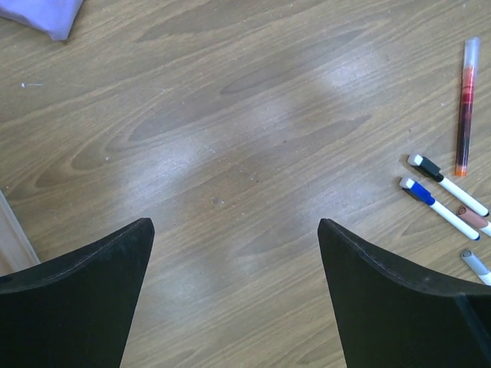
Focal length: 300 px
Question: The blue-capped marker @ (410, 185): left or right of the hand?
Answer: right

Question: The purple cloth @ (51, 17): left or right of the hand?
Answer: left

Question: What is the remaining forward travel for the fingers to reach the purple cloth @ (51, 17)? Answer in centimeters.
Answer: 17.5 cm

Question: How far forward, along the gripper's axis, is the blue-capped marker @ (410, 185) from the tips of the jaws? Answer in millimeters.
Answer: 114 mm

